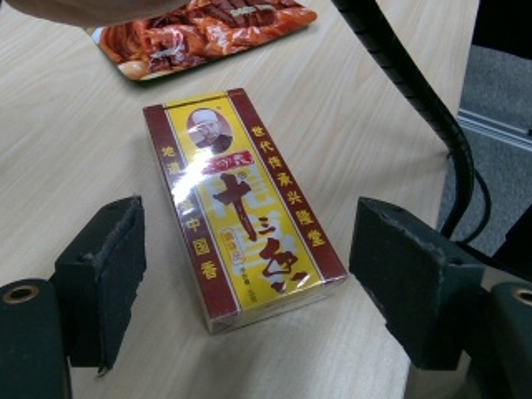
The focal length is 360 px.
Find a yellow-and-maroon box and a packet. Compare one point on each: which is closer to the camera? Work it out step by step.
Yellow-and-maroon box: at (265, 261), depth ≈ 14.7 cm
Packet: at (155, 47), depth ≈ 24.7 cm
Depths: 14.7 < 24.7
Answer: yellow-and-maroon box
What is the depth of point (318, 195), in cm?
19.6
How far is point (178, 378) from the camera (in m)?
0.144
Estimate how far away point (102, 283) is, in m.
0.070
